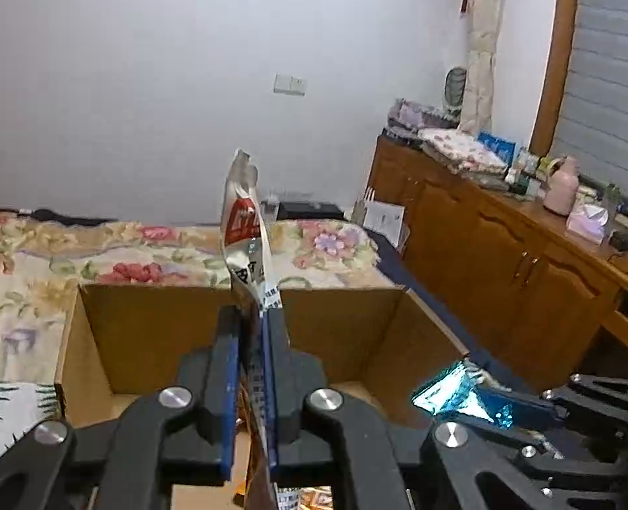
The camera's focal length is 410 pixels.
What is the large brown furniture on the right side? It is a wooden cabinet.
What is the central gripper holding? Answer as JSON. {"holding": "silver packet with a red part"}
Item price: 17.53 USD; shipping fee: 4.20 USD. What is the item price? 17.53 USD
depth of the spot at pixel (288, 478)
[centimetres] Close to 7 cm.
Which one is farther, camera-wise: the silver vacuum-packed snack pouch at (250, 251) or the packet at (454, 389)? The packet, I'd say.
I'm trying to figure out if the spot at pixel (524, 70) or the spot at pixel (311, 267) is closer to the camera. Which? I'd say the spot at pixel (311, 267).
How distant is the packet at (454, 389) from the silver vacuum-packed snack pouch at (250, 251)? [centimetres] About 14 cm apart.
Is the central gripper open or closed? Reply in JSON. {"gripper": "closed"}
